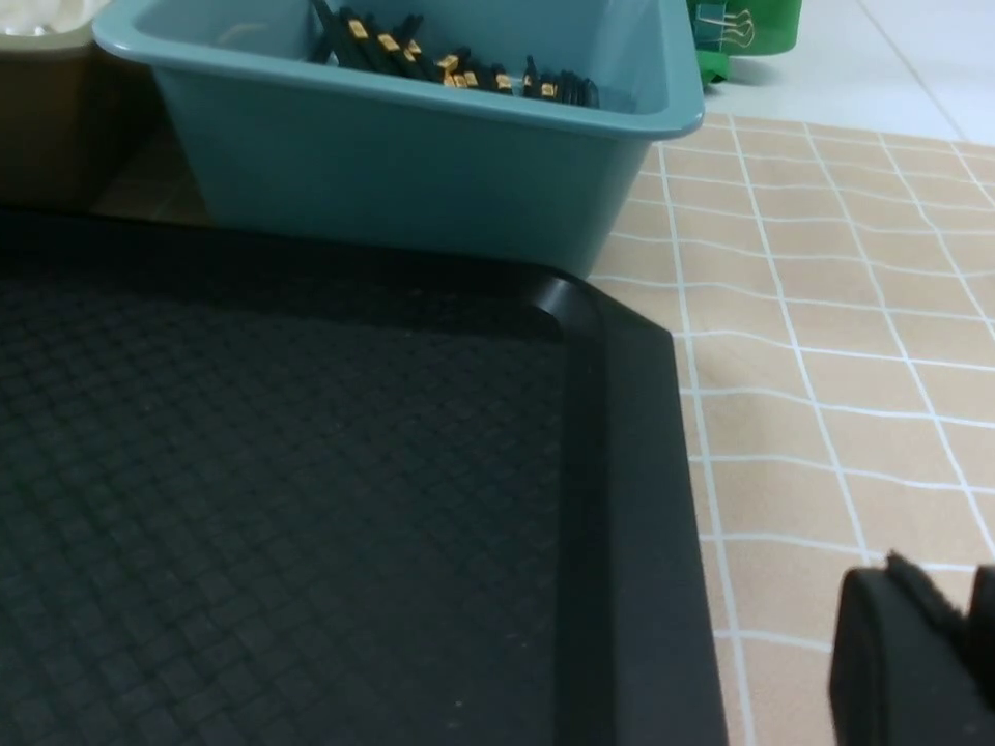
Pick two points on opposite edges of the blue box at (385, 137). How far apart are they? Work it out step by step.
Physical size ≈ 18.3 cm
Edge pixels: (179, 137), (676, 137)
Size in the image = 676 − 179 = 497 px
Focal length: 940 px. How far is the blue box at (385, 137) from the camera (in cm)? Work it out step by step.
Depth = focal length × physical size / size in the image = 940 × 18.3 / 497 = 34.6 cm
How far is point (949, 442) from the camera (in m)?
0.348
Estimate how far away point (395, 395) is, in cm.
32.9
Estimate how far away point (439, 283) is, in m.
0.378
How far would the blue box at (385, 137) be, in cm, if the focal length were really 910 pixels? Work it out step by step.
Depth = focal length × physical size / size in the image = 910 × 18.3 / 497 = 33.5 cm
